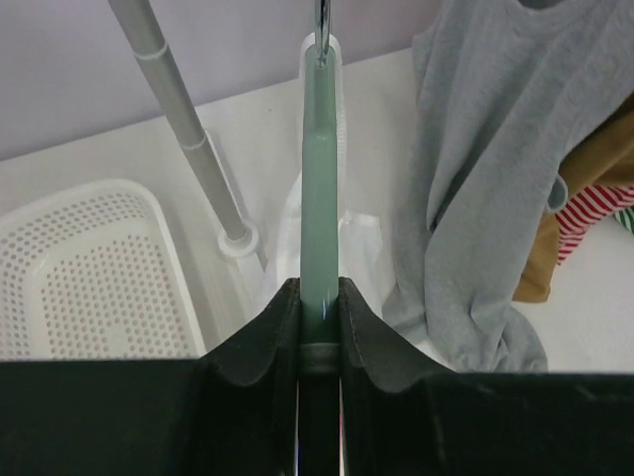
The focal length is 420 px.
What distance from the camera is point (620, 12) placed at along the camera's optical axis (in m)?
0.210

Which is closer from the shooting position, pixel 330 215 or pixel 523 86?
pixel 330 215

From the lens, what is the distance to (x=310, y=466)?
102mm

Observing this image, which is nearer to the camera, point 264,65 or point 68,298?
point 68,298

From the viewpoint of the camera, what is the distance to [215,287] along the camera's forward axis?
1.826 ft

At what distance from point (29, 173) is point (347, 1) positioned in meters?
0.539

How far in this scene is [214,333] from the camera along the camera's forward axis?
0.536 metres

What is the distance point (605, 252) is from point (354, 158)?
36.6 cm

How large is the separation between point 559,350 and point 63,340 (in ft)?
2.066

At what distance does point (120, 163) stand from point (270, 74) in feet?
0.890

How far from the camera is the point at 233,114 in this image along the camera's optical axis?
654 millimetres

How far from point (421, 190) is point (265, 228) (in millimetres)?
224

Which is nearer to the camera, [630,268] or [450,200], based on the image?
[450,200]

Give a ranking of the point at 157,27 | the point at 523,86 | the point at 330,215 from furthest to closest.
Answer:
the point at 523,86
the point at 157,27
the point at 330,215

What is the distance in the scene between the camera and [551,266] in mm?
498

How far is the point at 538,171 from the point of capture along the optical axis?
1.002ft

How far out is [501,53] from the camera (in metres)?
0.294

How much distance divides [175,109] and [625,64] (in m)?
0.273

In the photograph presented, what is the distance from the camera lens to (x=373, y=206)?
23.28 inches

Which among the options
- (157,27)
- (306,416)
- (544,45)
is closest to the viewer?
(306,416)

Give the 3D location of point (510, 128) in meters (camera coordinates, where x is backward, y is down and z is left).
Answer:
(-0.310, -0.082, -0.145)

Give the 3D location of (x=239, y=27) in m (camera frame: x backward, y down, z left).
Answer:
(-0.564, -0.288, 0.106)

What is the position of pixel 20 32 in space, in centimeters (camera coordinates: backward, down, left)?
(-48.0, -24.0, 34.6)
